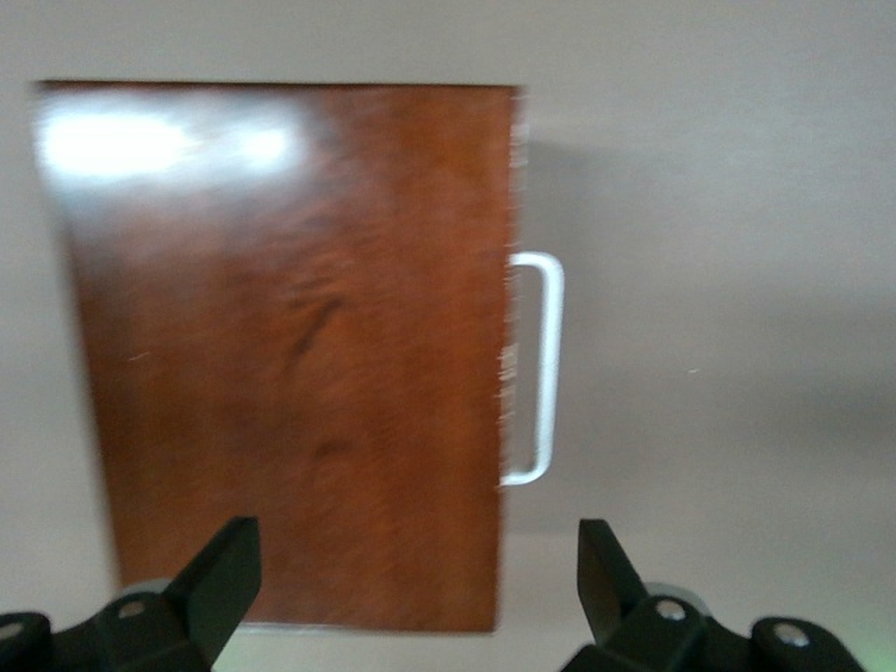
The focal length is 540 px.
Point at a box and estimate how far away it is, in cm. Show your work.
Pixel: (296, 352)
Endpoints: (270, 622), (278, 85)
Size in pixels = √((278 − 270)² + (622 − 85)²) = 537 px
Physical size ≈ 33.4 cm
Distance = focal length × physical size ÷ size in pixels = 540 × 33.4 ÷ 537 = 33.6 cm
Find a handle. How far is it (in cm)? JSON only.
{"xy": [549, 367], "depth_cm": 53.8}
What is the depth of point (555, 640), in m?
0.615
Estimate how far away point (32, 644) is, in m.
0.095
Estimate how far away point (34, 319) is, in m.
0.532
